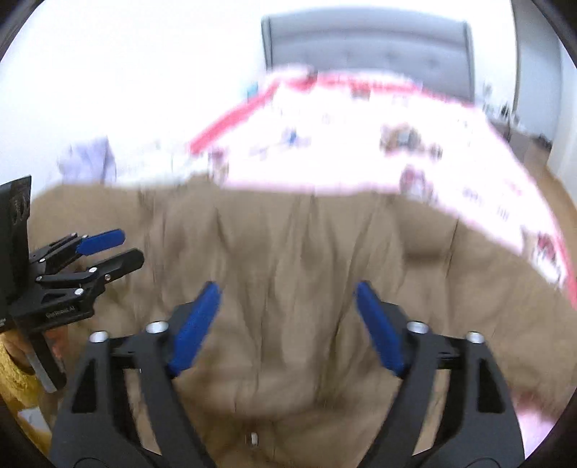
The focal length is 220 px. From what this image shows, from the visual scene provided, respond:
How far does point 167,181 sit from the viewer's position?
1.547 feet

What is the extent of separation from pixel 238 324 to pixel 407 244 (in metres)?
0.203

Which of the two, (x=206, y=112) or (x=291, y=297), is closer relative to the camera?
(x=291, y=297)

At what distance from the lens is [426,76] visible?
3.185ft

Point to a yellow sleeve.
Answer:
[18,382]

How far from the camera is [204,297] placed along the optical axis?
9.6 cm

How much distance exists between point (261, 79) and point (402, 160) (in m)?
1.256

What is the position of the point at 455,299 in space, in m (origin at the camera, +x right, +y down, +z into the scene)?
(0.170, 0.072, 0.169)

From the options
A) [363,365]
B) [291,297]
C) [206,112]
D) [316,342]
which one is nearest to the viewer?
[363,365]

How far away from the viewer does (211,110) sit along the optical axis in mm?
1086

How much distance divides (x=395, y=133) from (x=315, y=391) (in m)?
0.648

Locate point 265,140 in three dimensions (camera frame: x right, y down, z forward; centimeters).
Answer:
(-6.6, -26.0, 62.3)

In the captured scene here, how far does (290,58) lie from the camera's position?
1306mm

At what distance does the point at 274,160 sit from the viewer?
524mm

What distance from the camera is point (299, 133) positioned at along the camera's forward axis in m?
0.627

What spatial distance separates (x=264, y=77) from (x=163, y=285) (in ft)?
4.903

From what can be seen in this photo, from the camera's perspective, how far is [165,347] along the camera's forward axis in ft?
0.202

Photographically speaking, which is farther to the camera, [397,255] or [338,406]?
[397,255]
